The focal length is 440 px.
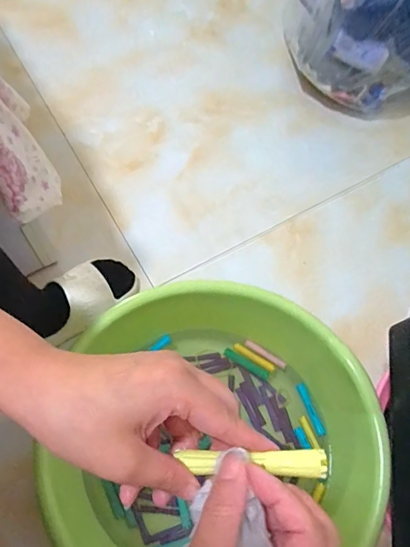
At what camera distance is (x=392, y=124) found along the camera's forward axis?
3.277 ft

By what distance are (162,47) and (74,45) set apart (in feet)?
0.65

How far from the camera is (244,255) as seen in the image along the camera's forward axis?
85.4 centimetres

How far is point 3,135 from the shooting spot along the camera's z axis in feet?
1.66

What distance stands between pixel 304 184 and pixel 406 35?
280 mm

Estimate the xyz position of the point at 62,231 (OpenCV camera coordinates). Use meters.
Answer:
(-0.270, -0.075, 0.831)

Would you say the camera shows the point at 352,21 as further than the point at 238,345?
Yes

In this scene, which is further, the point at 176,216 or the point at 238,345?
the point at 176,216

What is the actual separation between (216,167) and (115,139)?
218 millimetres

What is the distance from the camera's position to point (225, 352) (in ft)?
2.35

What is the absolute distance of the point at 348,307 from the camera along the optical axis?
2.725 feet

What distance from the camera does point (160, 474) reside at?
0.23 meters

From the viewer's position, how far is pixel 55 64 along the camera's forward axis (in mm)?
1021

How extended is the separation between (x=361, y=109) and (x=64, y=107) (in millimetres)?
617

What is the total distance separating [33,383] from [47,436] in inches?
1.12

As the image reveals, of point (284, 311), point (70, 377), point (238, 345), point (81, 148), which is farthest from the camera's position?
point (81, 148)

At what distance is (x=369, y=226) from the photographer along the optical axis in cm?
90.3

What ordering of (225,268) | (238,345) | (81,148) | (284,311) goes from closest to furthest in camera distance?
(284,311), (238,345), (225,268), (81,148)

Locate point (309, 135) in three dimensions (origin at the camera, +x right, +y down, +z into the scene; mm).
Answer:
(208, -271, 982)

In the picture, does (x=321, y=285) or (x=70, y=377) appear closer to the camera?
(x=70, y=377)

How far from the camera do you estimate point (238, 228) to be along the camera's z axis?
34.56 inches

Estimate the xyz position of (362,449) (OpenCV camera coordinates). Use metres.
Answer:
(0.212, 0.240, 0.591)

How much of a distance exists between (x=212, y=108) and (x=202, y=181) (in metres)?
0.17
